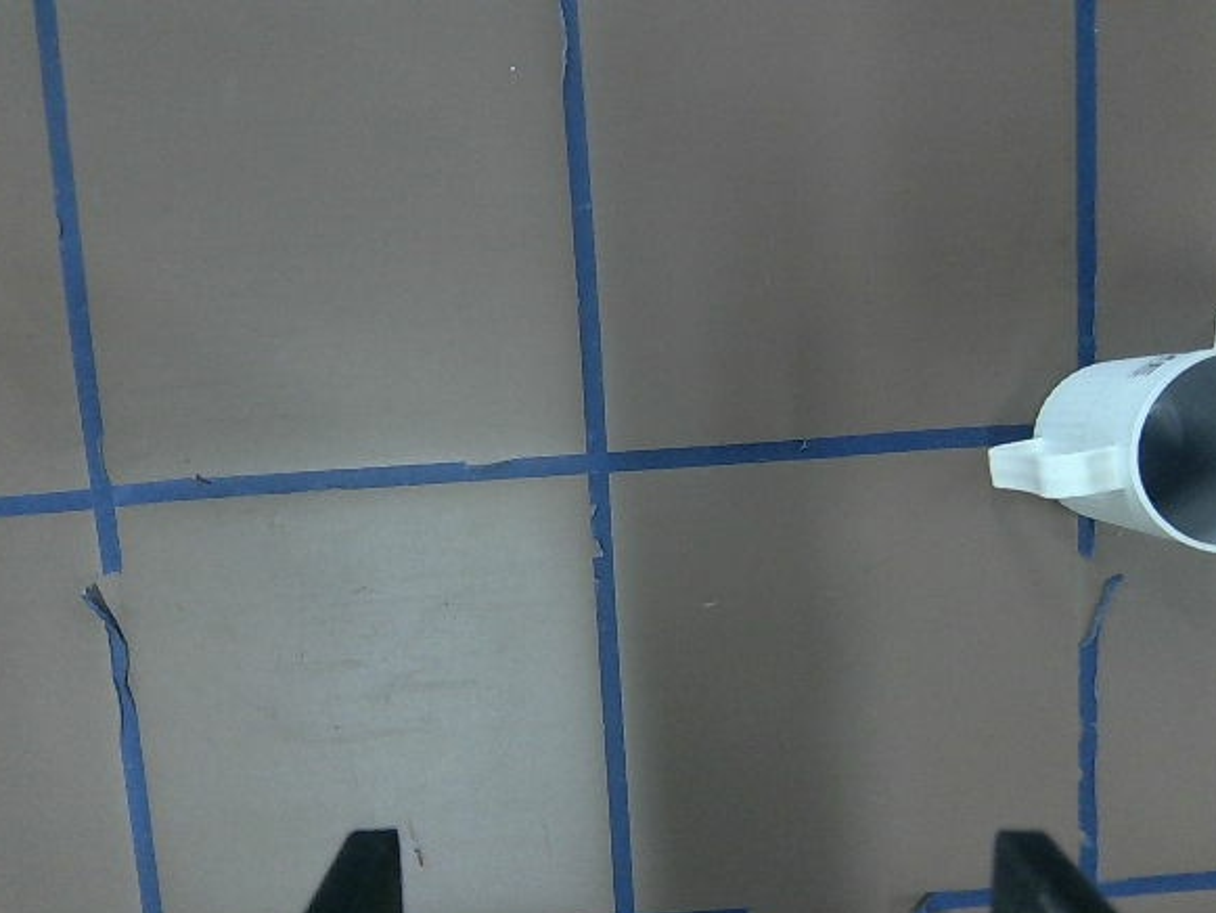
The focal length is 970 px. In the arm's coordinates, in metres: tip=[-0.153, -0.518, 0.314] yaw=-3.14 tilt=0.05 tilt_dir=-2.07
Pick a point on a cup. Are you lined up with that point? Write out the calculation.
Cup: pixel (1156, 444)
Where the gripper would land: (628, 579)
Gap right in the image ≈ 0.260 m
Gap up in the image ≈ 0.061 m
Image right, in the arm's axes = (cos(yaw), sin(yaw)) = (cos(-3.14), sin(-3.14)) = (-1.000, -0.002)
Image up, in the arm's axes = (-sin(yaw), cos(yaw)) = (0.002, -1.000)
Move = gap right × image right + gap up × image up = 0.260 × (-1.000, -0.002) + 0.061 × (0.002, -1.000) = (-0.260, -0.062) m
New position = tip + move = (-0.153, -0.518) + (-0.260, -0.062) = (-0.413, -0.580) m
Distance to move = √((-0.260)² + (-0.062)²) = 0.267 m
Lined up (within 0.02 m)? 0.267 ≥ 0.02, so no
